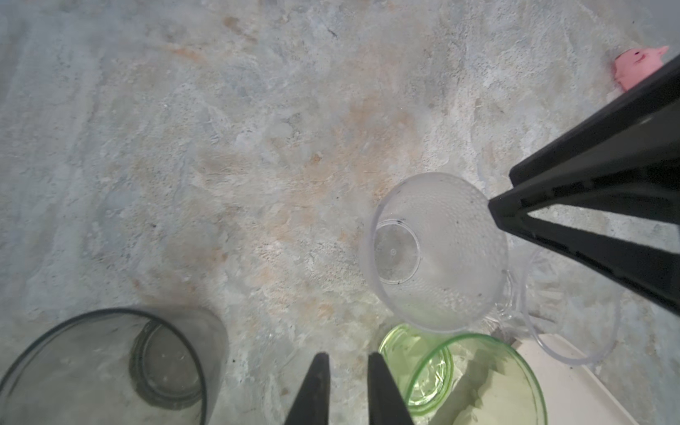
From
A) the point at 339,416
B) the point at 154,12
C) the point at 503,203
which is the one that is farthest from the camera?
the point at 154,12

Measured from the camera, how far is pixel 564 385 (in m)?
0.215

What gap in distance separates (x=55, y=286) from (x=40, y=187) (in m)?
0.062

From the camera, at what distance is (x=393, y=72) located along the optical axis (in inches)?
9.43

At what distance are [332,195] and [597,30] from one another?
33.1cm

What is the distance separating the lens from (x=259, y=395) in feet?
0.624

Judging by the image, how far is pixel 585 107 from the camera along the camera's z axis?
26.2 cm

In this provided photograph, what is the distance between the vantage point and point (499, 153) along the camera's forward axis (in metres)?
0.242

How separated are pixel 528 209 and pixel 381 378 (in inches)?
3.41

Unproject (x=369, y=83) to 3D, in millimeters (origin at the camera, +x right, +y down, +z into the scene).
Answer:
(25, -103, 235)

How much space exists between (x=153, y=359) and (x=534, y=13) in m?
0.426

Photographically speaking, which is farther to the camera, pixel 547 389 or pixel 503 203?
pixel 547 389

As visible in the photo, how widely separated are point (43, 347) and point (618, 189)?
0.677 feet

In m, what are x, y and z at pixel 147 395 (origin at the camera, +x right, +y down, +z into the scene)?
(-0.117, 0.105, 0.179)

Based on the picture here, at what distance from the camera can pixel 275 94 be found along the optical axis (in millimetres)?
222

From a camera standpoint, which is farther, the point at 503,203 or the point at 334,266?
the point at 334,266

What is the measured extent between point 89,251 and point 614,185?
0.886 ft

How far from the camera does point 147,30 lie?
0.710 ft

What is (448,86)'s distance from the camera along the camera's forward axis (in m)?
0.245

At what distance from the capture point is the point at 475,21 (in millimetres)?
259

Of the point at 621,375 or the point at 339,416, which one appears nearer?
the point at 339,416

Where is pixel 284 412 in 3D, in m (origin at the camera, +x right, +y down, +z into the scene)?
(-0.036, 0.124, 0.190)

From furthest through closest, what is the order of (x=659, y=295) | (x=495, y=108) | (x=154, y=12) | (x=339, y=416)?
(x=495, y=108) → (x=154, y=12) → (x=339, y=416) → (x=659, y=295)
